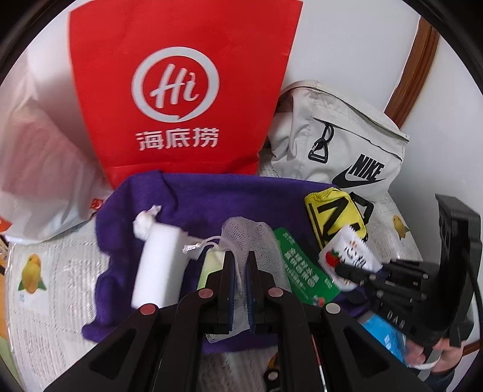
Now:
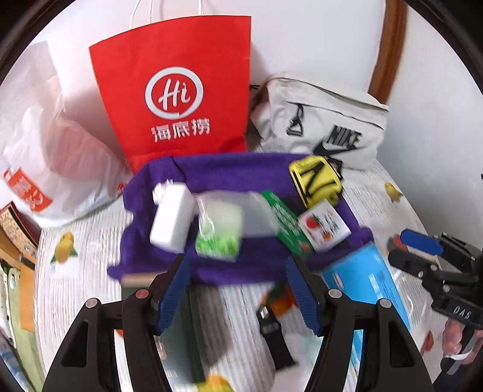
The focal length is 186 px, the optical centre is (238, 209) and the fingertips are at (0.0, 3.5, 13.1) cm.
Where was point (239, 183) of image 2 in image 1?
[245, 214]
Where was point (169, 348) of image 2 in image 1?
out of view
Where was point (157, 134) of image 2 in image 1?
[144, 141]
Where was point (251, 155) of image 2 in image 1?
[263, 180]
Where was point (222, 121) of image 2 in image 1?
[235, 134]
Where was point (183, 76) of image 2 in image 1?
[193, 62]
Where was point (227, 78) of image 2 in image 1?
[254, 76]
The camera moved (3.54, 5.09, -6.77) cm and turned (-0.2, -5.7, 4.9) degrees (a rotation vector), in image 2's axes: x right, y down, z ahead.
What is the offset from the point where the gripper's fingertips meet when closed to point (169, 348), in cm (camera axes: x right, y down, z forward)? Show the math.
Match in image 1: out of view, so can't triangulate
Depth by eye ≈ 12.7 cm
Right of the camera ≈ -6.4 cm
Down from the camera ≈ 12.9 cm
From the fingertips = (right, down, depth) - fingertips = (-6.4, 12.9, 12.7) - (0.0, 3.5, 13.1) = (-6.4, 9.4, -0.4) cm
If I closed now, would that point be between the fingertips? no
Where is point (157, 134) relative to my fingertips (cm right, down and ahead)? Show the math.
Match in image 1: (144, 141)
Lens distortion: too large to triangulate
Depth by eye ≈ 26.6 cm
Right of the camera ≈ -13.2 cm
Down from the camera ≈ -12.3 cm
From the fingertips = (right, down, depth) - fingertips = (-13.2, -12.3, 26.6) - (0.0, 3.5, 13.1) = (-13.2, -15.8, 13.5) cm
If I closed now, would that point be between the fingertips? no
